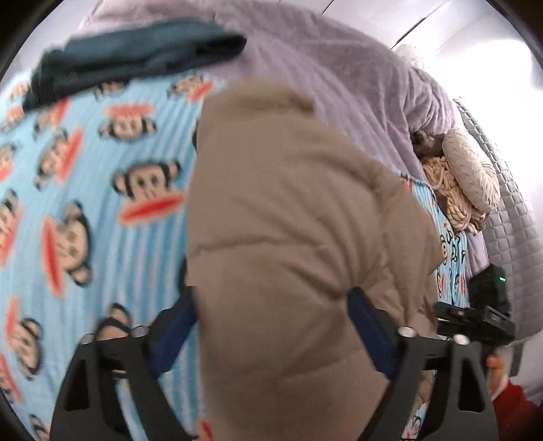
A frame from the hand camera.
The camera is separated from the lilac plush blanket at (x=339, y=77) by 52.9 centimetres.
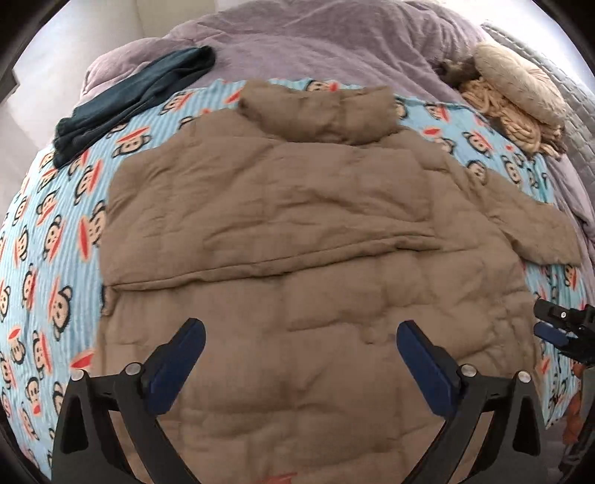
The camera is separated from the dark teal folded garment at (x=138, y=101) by 31.6 centimetres.
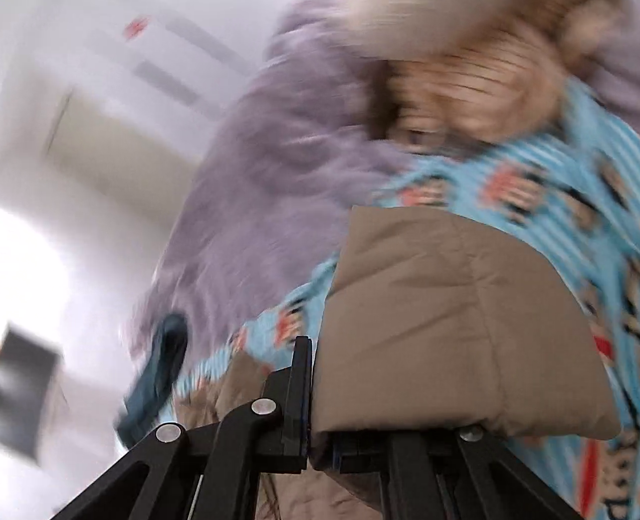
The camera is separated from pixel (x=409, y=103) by 44.1 centimetres.
